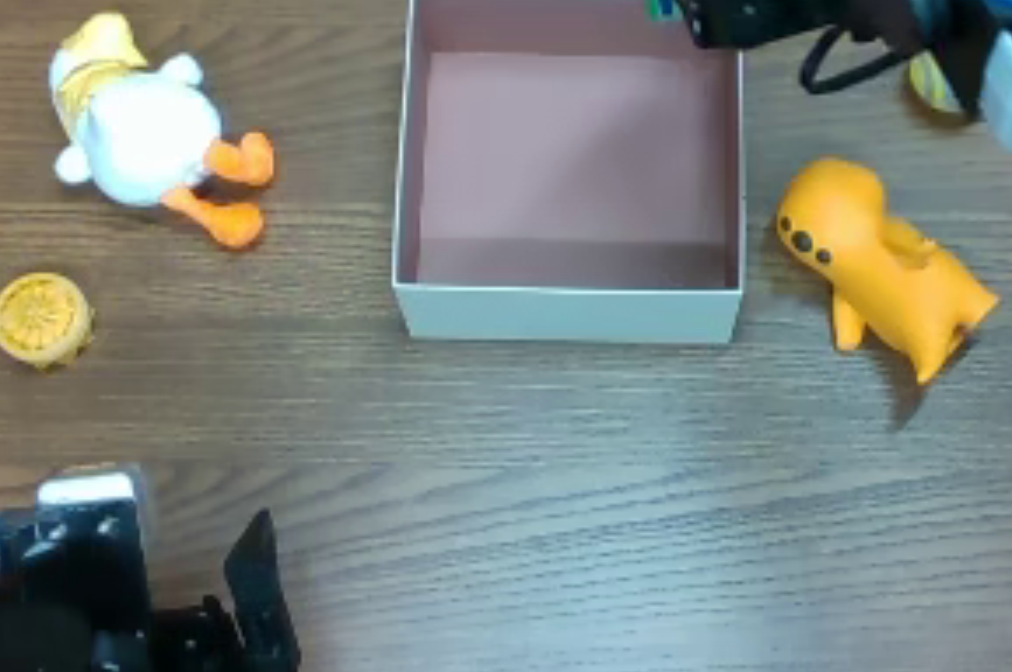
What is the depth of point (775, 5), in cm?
69.2
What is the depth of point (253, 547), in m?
0.738
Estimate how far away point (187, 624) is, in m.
0.702
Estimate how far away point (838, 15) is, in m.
0.661
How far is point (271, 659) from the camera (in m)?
0.741
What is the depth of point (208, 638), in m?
0.706
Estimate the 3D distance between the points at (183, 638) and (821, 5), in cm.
39.0
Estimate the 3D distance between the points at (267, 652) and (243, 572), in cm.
4.4
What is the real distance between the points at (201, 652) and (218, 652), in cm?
0.8
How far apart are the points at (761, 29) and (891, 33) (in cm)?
13.5
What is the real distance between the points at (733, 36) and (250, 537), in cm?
32.6
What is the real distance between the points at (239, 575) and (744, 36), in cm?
33.0
